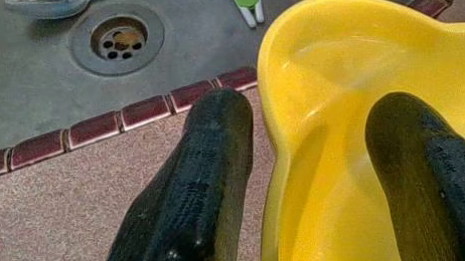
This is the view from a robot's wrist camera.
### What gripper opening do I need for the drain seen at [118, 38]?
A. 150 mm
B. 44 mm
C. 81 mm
C

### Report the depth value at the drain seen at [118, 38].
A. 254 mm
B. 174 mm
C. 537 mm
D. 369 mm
D

